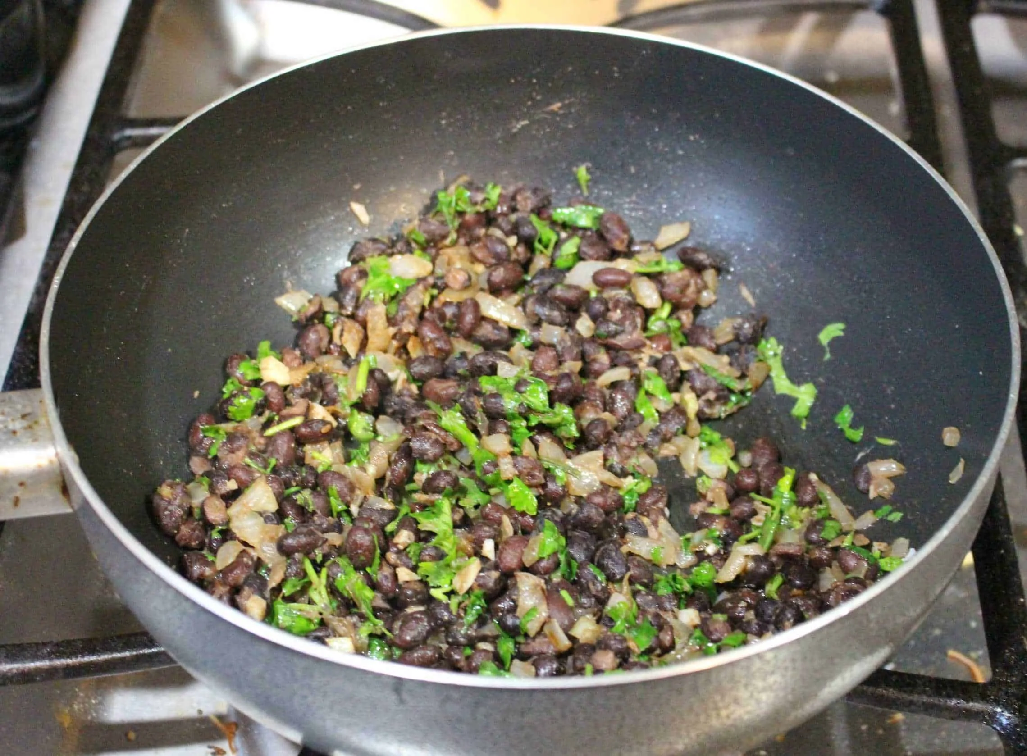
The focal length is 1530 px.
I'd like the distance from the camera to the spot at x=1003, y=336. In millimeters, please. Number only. 359
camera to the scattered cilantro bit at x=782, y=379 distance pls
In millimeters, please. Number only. 419
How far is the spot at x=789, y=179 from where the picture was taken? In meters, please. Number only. 0.421
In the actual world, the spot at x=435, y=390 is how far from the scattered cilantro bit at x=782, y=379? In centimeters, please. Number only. 9.6
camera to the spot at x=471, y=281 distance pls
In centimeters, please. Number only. 42.7
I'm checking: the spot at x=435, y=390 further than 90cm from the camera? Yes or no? no
